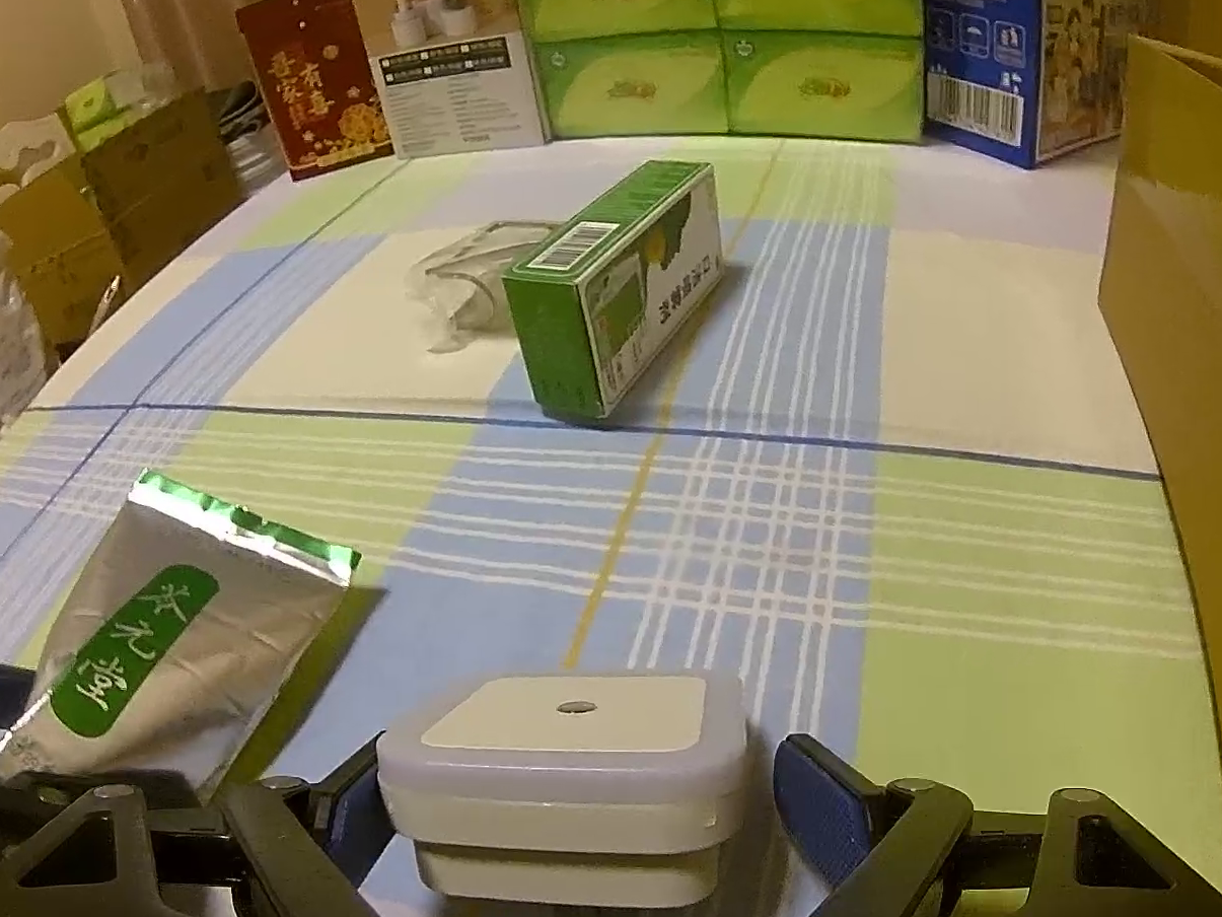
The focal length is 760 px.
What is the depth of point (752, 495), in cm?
22.8
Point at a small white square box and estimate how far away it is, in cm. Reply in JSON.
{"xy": [565, 777], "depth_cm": 10.1}
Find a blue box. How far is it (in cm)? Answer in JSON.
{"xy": [1031, 16], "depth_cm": 30.0}
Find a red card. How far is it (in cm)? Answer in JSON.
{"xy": [311, 77], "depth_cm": 47.4}
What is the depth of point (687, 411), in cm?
25.9
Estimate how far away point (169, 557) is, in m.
0.180
